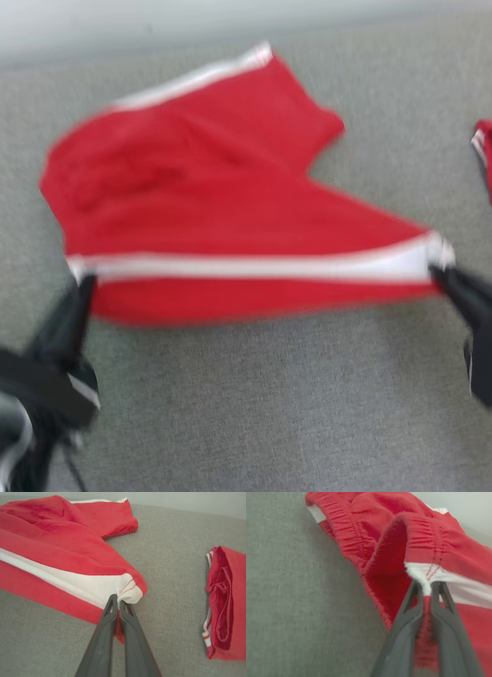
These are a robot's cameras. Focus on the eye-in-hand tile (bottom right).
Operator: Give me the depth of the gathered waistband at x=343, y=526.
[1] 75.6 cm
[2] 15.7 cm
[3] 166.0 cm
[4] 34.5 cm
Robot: 2
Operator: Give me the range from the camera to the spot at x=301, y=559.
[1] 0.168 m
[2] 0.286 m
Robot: 1
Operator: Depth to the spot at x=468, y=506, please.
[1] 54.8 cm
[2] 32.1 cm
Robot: 1
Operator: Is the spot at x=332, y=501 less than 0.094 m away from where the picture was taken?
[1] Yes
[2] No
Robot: 2
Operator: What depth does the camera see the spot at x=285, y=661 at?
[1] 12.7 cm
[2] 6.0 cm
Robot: 1
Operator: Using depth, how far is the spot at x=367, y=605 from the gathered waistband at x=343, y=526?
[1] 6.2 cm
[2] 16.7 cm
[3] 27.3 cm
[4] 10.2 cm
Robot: 1
